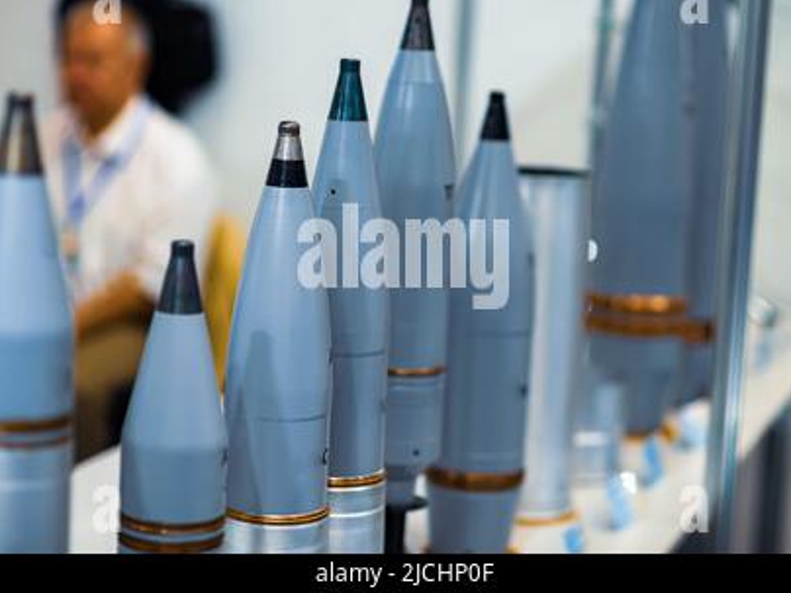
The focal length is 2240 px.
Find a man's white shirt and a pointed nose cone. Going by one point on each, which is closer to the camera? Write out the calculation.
Man's white shirt: pixel (130, 196), depth ≈ 431.1 cm
Pointed nose cone: pixel (18, 139), depth ≈ 267.5 cm
Comparison: 267.5 < 431.1
Closer: pointed nose cone
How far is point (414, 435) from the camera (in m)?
3.266
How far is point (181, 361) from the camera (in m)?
2.780
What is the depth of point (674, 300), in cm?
400.5
